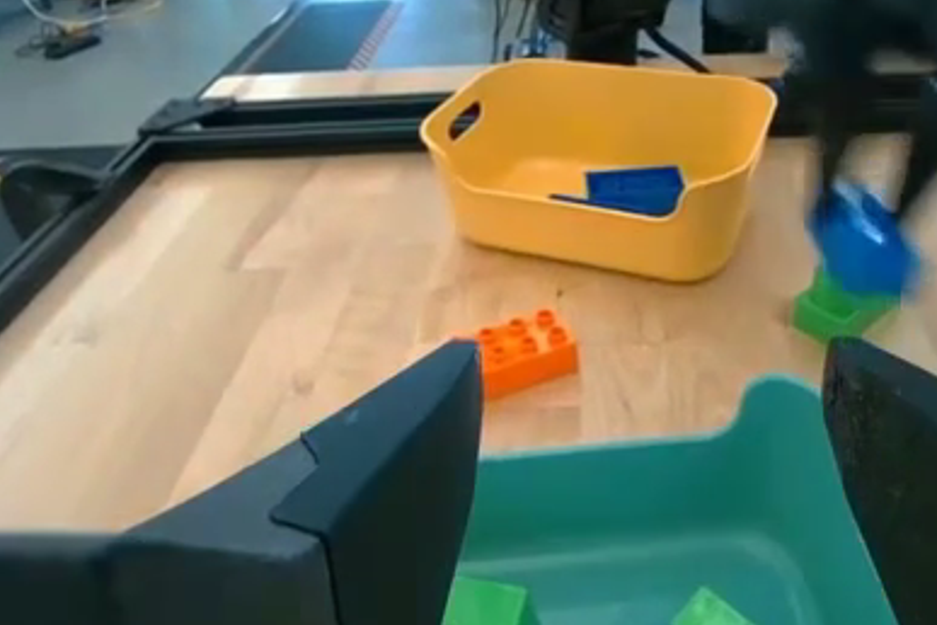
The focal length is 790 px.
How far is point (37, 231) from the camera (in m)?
0.525
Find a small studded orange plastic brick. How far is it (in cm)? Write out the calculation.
Location: (526, 347)
Opposite edges: (515, 318), (535, 383)
Span in the image = √((535 - 515)² + (383 - 318)²) = 68 px
True span ≈ 3.5 cm
Distance = focal length · true span / span in the image = 790 · 3.5 / 68 = 40.7 cm
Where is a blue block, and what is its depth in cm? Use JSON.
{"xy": [858, 238], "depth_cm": 34.4}
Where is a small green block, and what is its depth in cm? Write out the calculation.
Location: (831, 313)
Opposite edges: (797, 296), (869, 324)
Span in the image = √((869 - 797)² + (324 - 296)²) = 77 px
True span ≈ 4.0 cm
Distance = focal length · true span / span in the image = 790 · 4.0 / 77 = 41.0 cm
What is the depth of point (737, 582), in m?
0.304
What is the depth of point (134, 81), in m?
3.062
